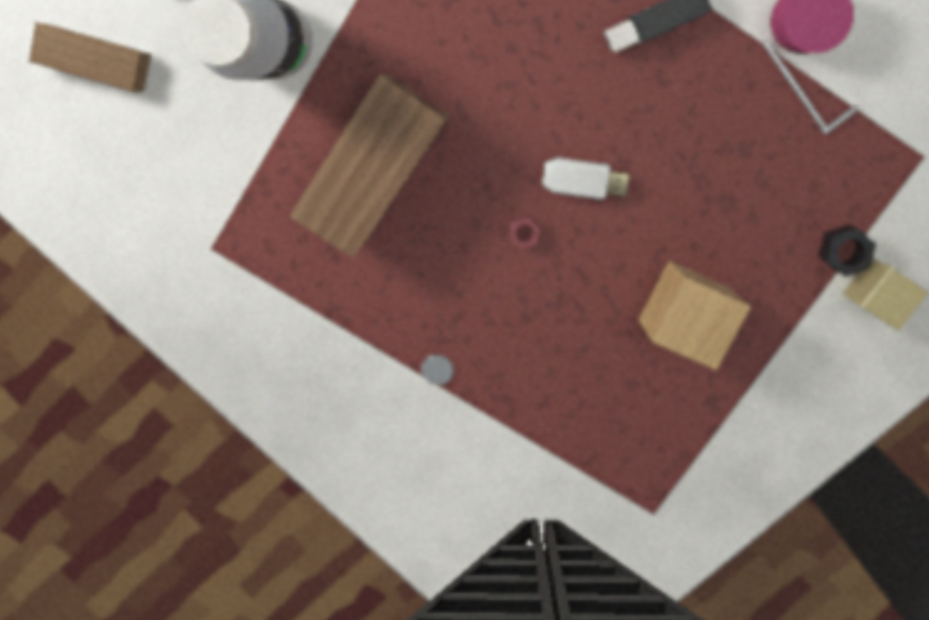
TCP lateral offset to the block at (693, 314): right by 99mm
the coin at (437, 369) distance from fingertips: 320mm
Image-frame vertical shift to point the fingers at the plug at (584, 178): up
